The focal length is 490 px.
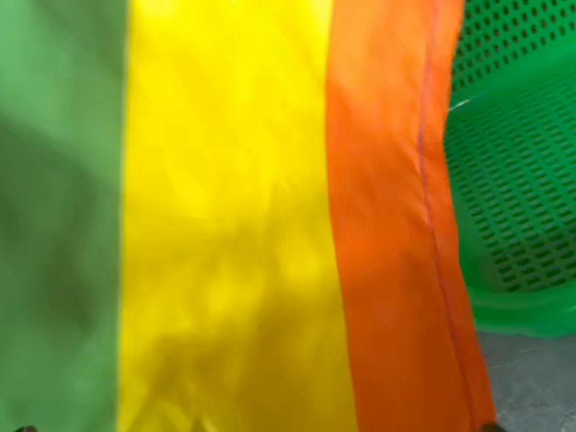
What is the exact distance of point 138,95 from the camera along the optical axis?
145mm

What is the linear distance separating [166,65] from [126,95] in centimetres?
1.6

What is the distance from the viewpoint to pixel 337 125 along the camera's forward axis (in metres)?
0.169

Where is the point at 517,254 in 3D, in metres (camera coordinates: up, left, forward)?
(-0.022, -0.146, 0.331)

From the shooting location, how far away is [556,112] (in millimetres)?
374

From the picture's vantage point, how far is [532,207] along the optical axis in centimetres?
34.3

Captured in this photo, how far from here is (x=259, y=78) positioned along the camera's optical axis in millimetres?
159

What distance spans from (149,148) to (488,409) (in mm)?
152

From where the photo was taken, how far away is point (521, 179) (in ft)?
1.176

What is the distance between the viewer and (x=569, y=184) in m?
0.339

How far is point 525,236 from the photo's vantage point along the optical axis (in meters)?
0.334

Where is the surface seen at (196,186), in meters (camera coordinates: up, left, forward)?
(0.009, 0.029, 0.153)

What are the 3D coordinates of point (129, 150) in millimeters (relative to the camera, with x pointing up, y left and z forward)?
(19, 49, 144)

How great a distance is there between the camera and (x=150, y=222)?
148 mm
